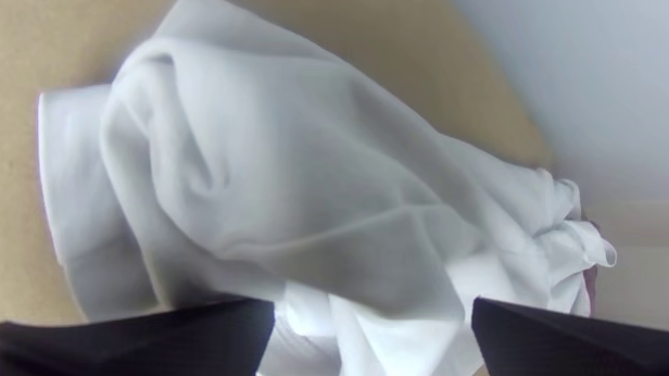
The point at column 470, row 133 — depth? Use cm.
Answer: 28.5 cm or so.
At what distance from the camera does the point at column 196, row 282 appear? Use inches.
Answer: That's 3.7 in.
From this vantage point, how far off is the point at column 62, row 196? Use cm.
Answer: 8.9 cm.
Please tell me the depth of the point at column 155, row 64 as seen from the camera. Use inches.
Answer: It's 3.7 in away.
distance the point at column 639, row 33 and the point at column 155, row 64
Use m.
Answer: It comes to 0.535 m.
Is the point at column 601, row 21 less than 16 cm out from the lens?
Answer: No.
